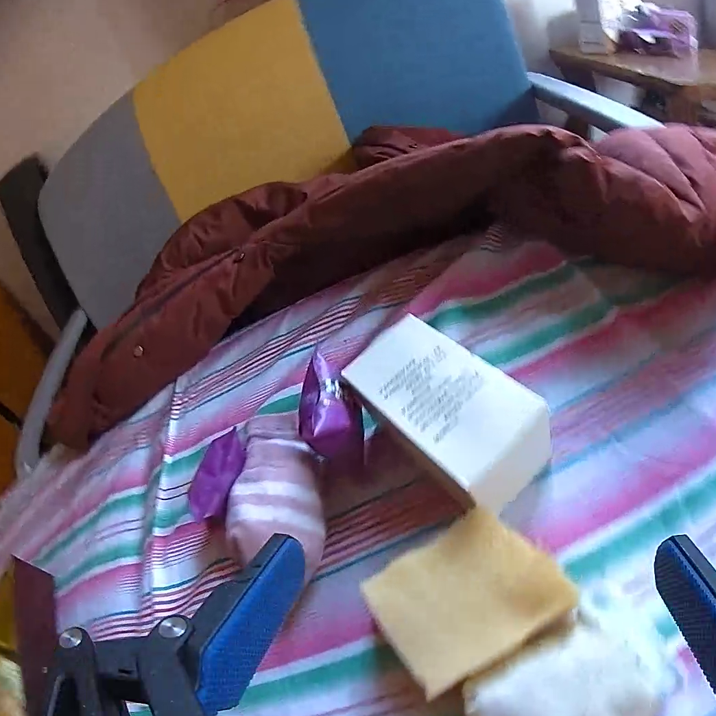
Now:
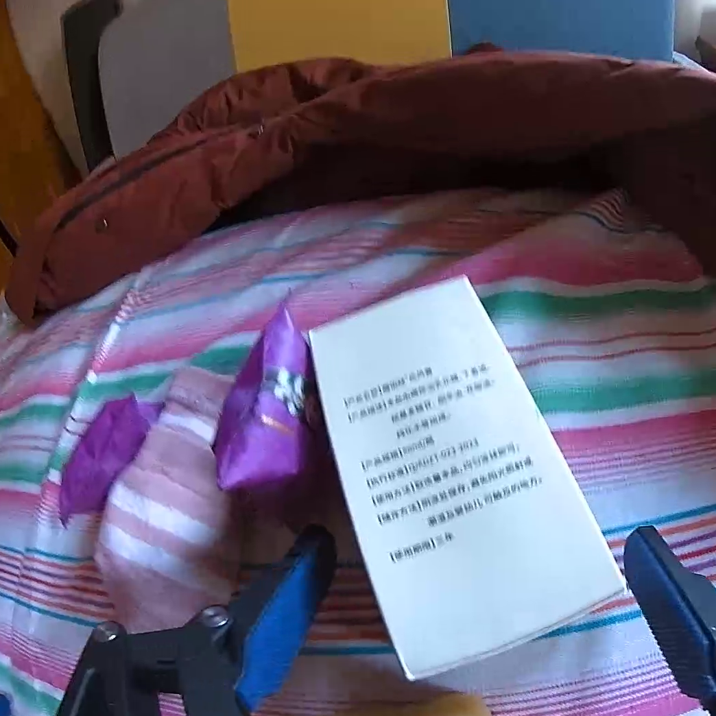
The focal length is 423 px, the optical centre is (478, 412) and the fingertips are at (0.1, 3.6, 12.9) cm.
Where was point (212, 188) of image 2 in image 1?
[222, 304]
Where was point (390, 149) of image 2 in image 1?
[339, 246]
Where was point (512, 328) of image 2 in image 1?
[451, 331]
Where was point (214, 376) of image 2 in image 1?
[278, 415]
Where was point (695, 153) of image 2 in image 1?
[529, 183]
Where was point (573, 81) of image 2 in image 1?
[439, 167]
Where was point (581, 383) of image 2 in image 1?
[501, 348]
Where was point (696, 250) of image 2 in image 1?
[556, 244]
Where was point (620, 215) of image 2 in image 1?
[501, 239]
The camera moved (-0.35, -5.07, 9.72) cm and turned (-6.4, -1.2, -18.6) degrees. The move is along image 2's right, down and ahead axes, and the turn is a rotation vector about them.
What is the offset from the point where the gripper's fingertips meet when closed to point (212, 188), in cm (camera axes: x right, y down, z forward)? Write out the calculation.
Same point in image 1: (222, 304)
Lens distortion: too large to triangulate
Estimated depth ≈ 19.3 cm
Right of the camera ≈ -16.3 cm
Down from the camera ≈ -13.7 cm
Offset = (right, down, depth) - fingertips = (-16.3, -13.7, 19.3) - (0.1, 3.6, 12.9) = (-16.4, -17.3, 6.4) cm
Would closing now pinch that exact spot? no
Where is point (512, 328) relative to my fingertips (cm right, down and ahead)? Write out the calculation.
Same point in image 1: (451, 331)
Lens distortion: small
With the camera's turn undone = (451, 331) rotated by (6.4, 1.2, 18.6) degrees = (495, 278)
Shift in y = 278 - 328 = -50 px
Pixels from centre = 278 - 412 = -134 px
Depth = (focal length × move down - pixels from centre × move ahead) / shift = (423 × (-5.07) - (-134) × 9.72) / (-50) = (-2144.61 - (-1302.48)) / (-50) = -842.13 / (-50) = 16.8 cm
Right of the camera = (x - centre x) × depth / focal length = (512 - 478) × 16.8 / 423 = 1.4 cm
Down from the camera = (y - centre y) × depth / focal length = (328 - 412) × 16.8 / 423 = -3.3 cm
Offset = (right, down, depth) - fingertips = (1.4, -3.3, 16.8) - (0.1, 3.6, 12.9) = (1.3, -6.9, 3.9) cm
Would closing now pinch that exact spot? no
